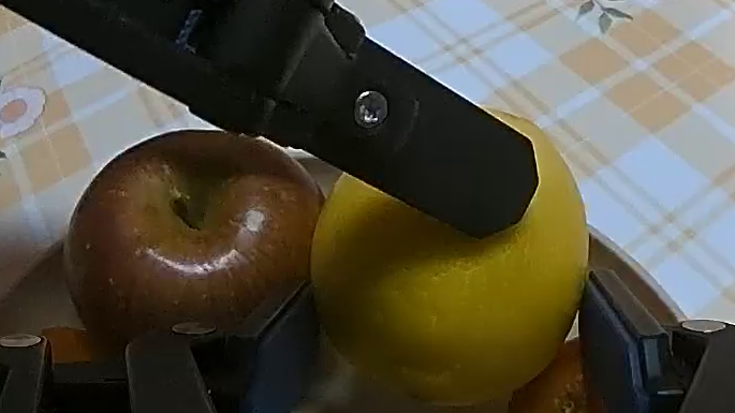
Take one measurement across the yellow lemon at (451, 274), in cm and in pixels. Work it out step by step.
Actual span ≈ 4.8 cm
Opposite edges: (323, 325), (585, 223)
Span in pixels = √((585 − 323)² + (325 − 223)²) = 281 px
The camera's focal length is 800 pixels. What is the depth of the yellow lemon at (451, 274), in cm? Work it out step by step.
Distance = focal length × actual span ÷ span in pixels = 800 × 4.8 ÷ 281 = 13.7 cm
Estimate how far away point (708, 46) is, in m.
0.293
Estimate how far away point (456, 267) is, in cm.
12.5
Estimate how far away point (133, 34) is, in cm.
7.1
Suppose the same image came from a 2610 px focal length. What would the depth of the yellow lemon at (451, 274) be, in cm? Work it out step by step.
Distance = focal length × actual span ÷ span in pixels = 2610 × 4.8 ÷ 281 = 44.6 cm
